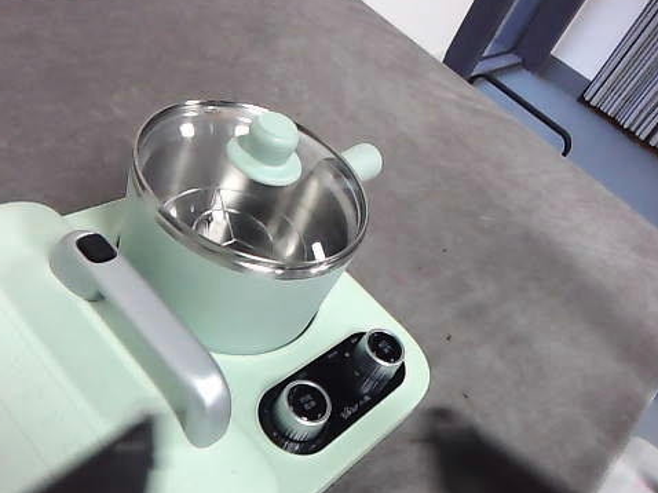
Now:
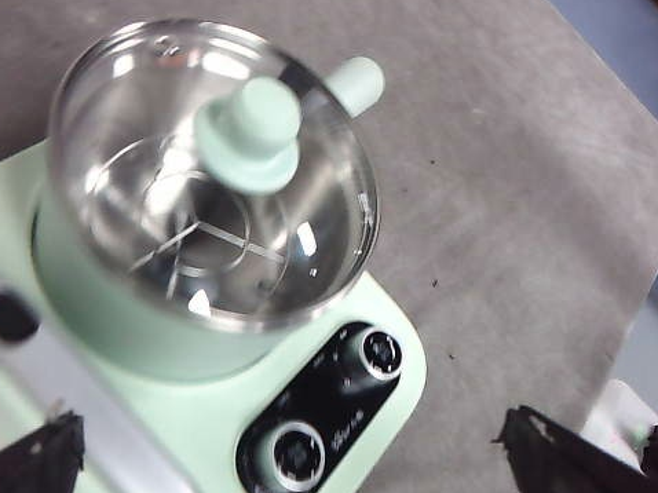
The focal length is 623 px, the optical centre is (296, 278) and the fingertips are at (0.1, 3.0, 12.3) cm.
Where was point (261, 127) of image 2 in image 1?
[272, 136]
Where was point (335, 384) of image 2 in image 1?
[346, 375]
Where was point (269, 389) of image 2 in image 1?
[289, 366]
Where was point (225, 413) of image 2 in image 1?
[253, 376]
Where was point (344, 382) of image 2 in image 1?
[354, 374]
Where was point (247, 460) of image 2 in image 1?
[268, 413]
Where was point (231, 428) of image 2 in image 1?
[257, 388]
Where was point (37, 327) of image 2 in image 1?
[115, 256]
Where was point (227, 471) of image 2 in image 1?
[251, 416]
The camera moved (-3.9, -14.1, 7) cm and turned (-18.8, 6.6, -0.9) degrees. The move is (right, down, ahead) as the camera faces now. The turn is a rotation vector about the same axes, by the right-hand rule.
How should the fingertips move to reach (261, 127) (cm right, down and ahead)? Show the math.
Same point in image 1: (272, 136)
Lens distortion: small
Corrected for the turn = (272, 136) rotated by (18.8, -6.6, 0.9) degrees = (194, -111)
Parallax in y = -111 - 127 = -238 px
Pixels from centre = -111 - 278 = -389 px
Depth = (focal length × move down - pixels from centre × move ahead) / parallax = (623 × (-14.1) - (-389) × 7) / (-238) = (-8784.3 - (-2723)) / (-238) = -6061.3 / (-238) = 25.5 cm
Right of the camera = (x - centre x) × depth / focal length = (261 - 296) × 25.5 / 623 = -1.4 cm
Down from the camera = (y - centre y) × depth / focal length = (127 - 278) × 25.5 / 623 = -6.2 cm
Offset = (right, down, depth) - fingertips = (-1.4, -6.2, 25.5) - (0.1, 3.0, 12.3) = (-1.5, -9.2, 13.2) cm
If I closed now, would that point be between the fingertips? no
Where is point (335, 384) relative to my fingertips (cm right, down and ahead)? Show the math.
Same point in image 1: (346, 375)
Lens distortion: small
Corrected for the turn = (346, 375) rotated by (18.8, -6.6, 0.9) degrees = (274, 169)
Parallax in y = 169 - 384 = -215 px
Pixels from centre = 169 - 278 = -109 px
Depth = (focal length × move down - pixels from centre × move ahead) / parallax = (623 × (-14.1) - (-109) × 7) / (-215) = (-8784.3 - (-763)) / (-215) = -8021.3 / (-215) = 37.3 cm
Right of the camera = (x - centre x) × depth / focal length = (335 - 296) × 37.3 / 623 = 2.3 cm
Down from the camera = (y - centre y) × depth / focal length = (384 - 278) × 37.3 / 623 = 6.3 cm
Offset = (right, down, depth) - fingertips = (2.3, 6.3, 37.3) - (0.1, 3.0, 12.3) = (2.2, 3.3, 25.0) cm
If I closed now, would that point be between the fingertips? no
